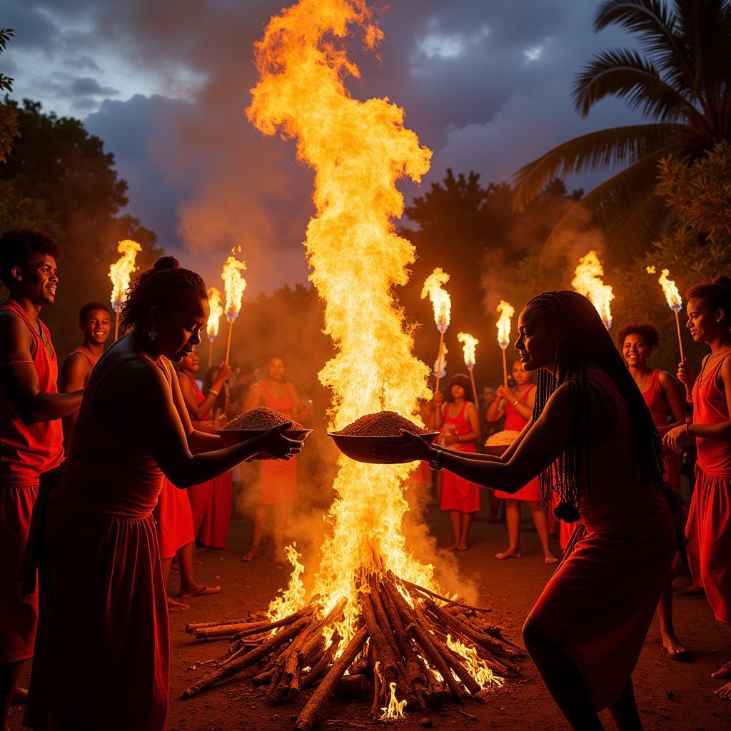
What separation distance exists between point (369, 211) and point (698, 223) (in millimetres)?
4876

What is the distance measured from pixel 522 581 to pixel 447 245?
28353mm

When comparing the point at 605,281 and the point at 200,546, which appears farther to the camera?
the point at 605,281

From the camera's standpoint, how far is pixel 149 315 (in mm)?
2797

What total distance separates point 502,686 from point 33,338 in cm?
396

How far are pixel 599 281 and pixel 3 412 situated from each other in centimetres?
636

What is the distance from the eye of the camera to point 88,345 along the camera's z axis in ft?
17.5

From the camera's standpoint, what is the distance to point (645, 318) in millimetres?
11703

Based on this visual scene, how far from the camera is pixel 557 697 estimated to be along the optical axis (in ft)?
9.09

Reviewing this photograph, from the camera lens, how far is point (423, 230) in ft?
115

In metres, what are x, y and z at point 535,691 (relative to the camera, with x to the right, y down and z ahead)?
(1.18, 2.28, 4.39)

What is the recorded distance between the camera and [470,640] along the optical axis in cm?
497

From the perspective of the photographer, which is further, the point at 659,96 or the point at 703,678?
the point at 659,96

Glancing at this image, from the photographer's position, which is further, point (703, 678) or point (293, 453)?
point (703, 678)

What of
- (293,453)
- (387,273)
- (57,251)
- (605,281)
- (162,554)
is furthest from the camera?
(605,281)

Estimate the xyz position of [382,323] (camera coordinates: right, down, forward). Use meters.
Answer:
(0.18, -0.46, 6.80)

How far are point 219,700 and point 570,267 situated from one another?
51.8ft

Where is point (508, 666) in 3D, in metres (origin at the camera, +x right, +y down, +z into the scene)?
(1.08, 2.26, 4.73)

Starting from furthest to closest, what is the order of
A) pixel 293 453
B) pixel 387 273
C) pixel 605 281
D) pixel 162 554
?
pixel 605 281 → pixel 387 273 → pixel 162 554 → pixel 293 453

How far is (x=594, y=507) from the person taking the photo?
2934 mm

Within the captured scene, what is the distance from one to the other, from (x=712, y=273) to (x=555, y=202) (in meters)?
27.1

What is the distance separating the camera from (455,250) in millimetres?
33750

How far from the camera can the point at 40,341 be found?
158 inches
